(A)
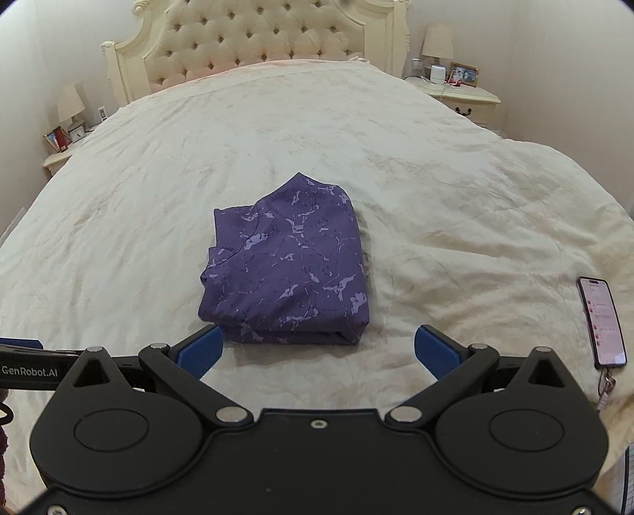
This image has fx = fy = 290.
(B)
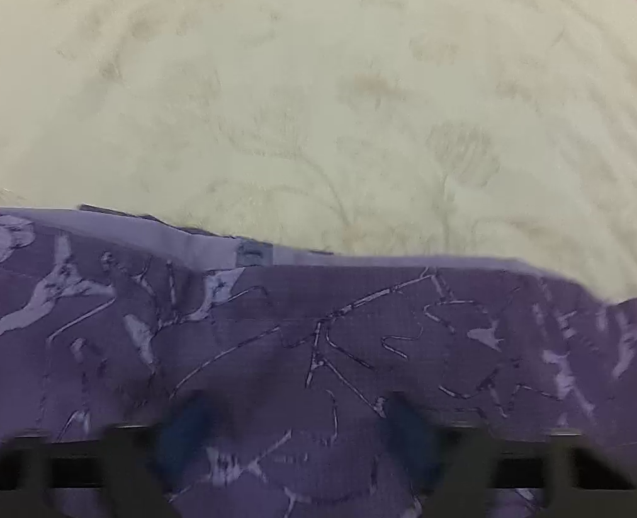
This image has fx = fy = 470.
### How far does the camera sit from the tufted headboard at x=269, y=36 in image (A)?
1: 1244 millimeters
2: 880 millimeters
1

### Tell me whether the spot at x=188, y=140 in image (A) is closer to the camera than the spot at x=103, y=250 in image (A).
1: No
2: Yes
1

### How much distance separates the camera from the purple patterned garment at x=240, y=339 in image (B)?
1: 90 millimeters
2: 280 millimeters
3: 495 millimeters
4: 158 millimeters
4

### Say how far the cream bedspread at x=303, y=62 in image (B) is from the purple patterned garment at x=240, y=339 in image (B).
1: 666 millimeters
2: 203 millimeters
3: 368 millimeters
2

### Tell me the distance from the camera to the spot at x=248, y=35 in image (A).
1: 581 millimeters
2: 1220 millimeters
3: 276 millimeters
2

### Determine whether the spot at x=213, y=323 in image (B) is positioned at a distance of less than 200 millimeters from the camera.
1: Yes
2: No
1

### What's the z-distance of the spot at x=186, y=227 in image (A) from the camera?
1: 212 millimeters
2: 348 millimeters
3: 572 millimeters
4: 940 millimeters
3

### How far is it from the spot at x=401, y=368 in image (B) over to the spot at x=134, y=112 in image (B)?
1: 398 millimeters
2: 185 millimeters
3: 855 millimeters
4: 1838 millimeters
2

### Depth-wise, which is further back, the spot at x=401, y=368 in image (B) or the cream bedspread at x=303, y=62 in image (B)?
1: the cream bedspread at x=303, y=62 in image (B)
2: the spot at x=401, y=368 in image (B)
1

